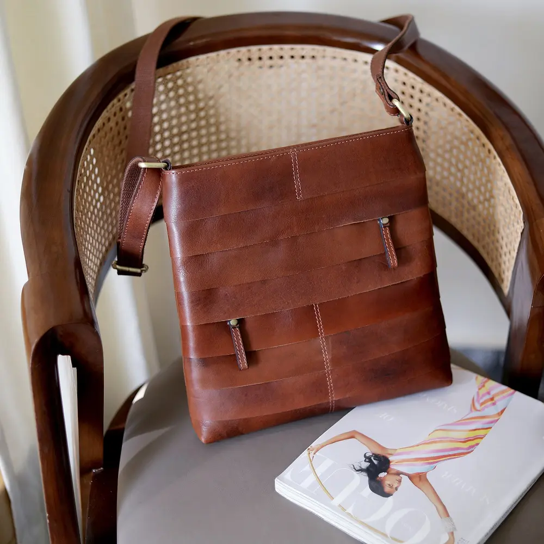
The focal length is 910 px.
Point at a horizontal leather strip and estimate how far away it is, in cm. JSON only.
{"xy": [292, 218], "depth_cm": 87.0}
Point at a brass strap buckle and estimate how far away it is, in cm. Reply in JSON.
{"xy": [130, 269], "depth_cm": 91.6}
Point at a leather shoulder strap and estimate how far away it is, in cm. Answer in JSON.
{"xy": [137, 152], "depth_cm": 94.6}
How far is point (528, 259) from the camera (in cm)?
91.5
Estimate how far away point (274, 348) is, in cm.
88.8
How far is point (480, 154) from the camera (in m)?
1.015
